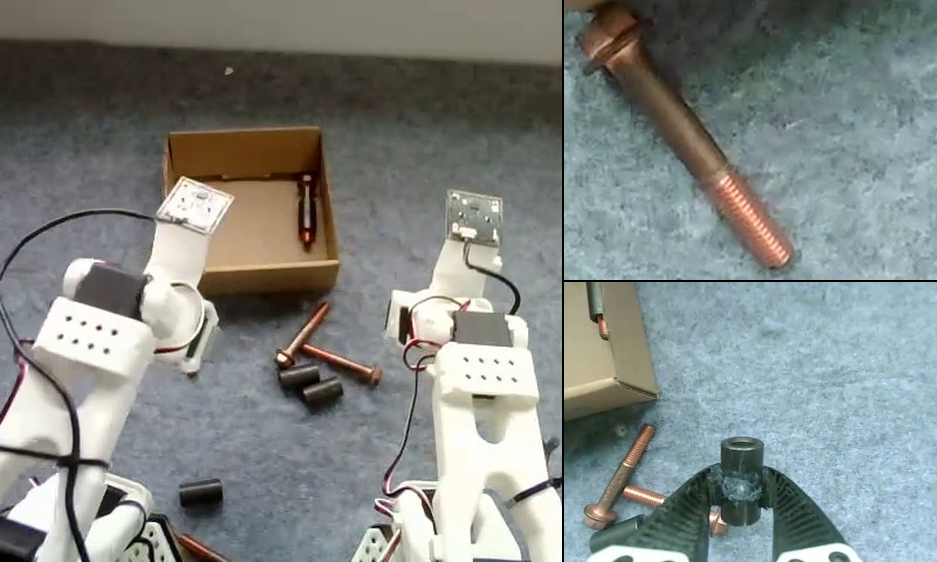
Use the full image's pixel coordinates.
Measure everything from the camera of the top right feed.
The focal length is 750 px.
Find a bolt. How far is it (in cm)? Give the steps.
Location: (686, 159)
Endpoints: (594, 16), (789, 261)
Span in the image = √((789 - 594)² + (261 - 16)²) = 313 px
Real span ≈ 7.5 cm
Distance = focal length · real span / span in the image = 750 · 7.5 / 313 = 18.0 cm
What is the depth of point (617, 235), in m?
0.196
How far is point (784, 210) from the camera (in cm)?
19.2
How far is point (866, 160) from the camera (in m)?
0.189
